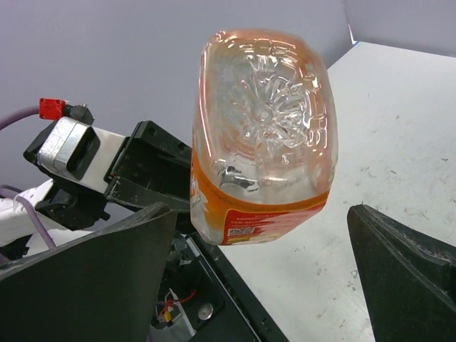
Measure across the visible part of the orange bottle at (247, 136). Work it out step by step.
Actual span: about 6.5 cm
Opposite edges: (193, 135), (336, 140)
Span in the image = sqrt((336 - 193)^2 + (140 - 135)^2) = 143 px
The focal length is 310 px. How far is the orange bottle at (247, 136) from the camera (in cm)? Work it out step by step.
Depth = focal length * actual span / span in the image = 310 * 6.5 / 143 = 14.1 cm
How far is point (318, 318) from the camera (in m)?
0.48
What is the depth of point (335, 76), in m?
0.88
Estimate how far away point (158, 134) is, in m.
0.30
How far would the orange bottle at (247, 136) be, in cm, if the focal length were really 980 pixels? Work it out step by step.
Depth = focal length * actual span / span in the image = 980 * 6.5 / 143 = 44.5 cm
